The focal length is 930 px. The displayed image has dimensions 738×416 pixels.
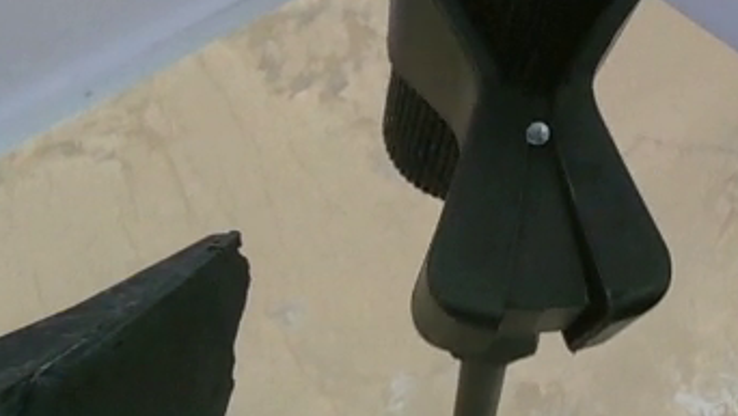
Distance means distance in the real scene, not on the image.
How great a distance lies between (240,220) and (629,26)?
0.934 feet

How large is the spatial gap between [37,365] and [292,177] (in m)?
0.434

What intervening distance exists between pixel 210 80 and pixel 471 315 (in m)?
0.467

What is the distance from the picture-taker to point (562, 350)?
46.9cm

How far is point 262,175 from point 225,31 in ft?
0.392

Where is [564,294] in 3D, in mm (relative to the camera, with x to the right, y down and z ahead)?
(28, 12, 133)

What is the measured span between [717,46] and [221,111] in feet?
1.060

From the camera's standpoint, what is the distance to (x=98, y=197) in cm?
53.0

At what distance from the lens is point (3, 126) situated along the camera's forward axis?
56.5 cm

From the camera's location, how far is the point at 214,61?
1.926ft

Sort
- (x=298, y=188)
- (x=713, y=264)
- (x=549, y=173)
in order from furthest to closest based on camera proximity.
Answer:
(x=298, y=188) → (x=713, y=264) → (x=549, y=173)

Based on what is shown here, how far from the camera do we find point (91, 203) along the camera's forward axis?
52.9 centimetres

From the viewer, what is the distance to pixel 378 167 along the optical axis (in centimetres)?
53.8

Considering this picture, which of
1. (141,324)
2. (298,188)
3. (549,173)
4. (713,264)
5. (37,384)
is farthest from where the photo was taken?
(298,188)

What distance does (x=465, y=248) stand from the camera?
0.135m

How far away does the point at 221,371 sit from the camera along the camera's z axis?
0.483 feet

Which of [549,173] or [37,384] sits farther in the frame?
[549,173]

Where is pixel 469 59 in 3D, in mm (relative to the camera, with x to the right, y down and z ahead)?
(15, -23, 141)

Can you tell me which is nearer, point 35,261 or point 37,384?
point 37,384

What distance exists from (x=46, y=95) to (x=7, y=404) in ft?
1.686

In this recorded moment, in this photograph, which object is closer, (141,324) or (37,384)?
(37,384)

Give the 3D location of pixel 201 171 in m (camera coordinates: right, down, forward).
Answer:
(-0.089, -0.022, 0.538)

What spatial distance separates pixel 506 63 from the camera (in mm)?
142
